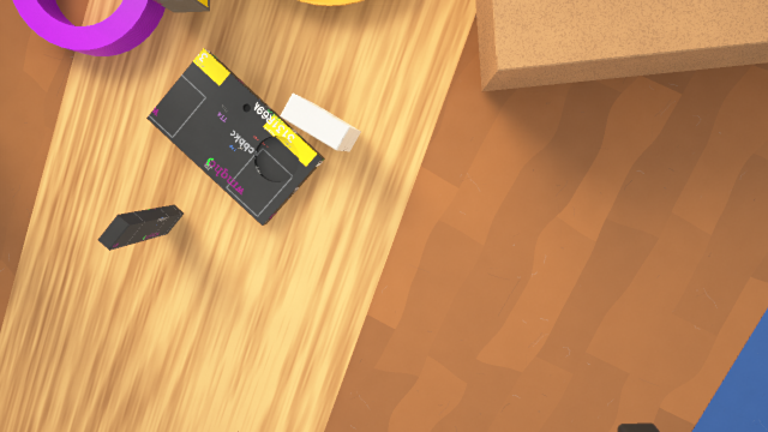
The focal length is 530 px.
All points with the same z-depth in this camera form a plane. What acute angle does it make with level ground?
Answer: 8°
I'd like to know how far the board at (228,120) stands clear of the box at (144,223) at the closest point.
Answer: 1.5 inches
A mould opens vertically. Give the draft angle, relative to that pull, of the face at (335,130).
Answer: 90°
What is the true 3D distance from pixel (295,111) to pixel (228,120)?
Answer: 3.0 inches
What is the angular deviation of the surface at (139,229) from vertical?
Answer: 0°
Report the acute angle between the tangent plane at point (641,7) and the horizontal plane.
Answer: 0°
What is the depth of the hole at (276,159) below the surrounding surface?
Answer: 0.2 inches
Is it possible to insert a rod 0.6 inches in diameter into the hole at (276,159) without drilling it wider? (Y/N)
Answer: Y
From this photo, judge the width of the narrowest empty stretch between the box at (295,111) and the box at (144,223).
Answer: 4.5 inches
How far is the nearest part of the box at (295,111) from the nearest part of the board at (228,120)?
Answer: 0.3 inches
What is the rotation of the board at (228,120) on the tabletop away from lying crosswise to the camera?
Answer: 43°
